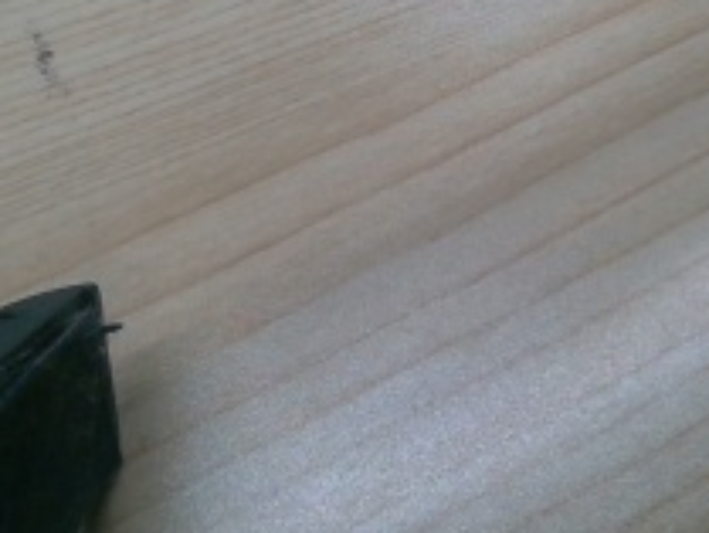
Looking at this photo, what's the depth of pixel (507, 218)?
Roughly 10.9 cm
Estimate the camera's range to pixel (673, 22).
Roughly 12.4 cm
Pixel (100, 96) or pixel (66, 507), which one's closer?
Pixel (66, 507)
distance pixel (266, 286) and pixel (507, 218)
Roughly 3.7 cm
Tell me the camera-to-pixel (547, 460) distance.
Roughly 9.2 cm
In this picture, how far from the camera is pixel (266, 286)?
Roughly 10.6 cm
